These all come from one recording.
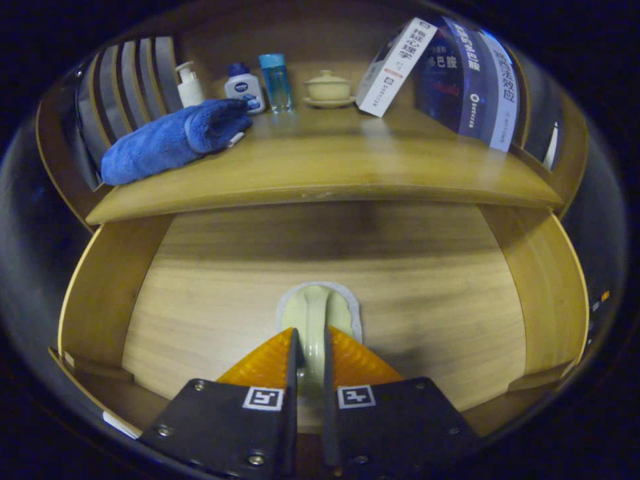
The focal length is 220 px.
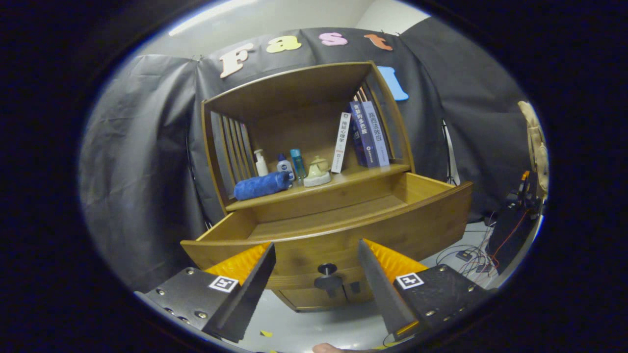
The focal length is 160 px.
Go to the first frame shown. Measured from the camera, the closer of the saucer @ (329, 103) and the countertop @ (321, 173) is the countertop.
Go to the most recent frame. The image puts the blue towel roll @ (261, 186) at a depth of 44.7 centimeters.
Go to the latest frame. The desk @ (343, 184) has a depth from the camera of 38.8 centimeters.
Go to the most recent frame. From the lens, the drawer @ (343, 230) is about 17.2 centimeters away.
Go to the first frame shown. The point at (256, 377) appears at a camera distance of 7.7 centimeters.
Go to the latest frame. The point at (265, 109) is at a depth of 58.6 centimeters.
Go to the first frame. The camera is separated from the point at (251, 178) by 14.1 centimeters.
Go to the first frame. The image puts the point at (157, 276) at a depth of 23.7 centimeters.
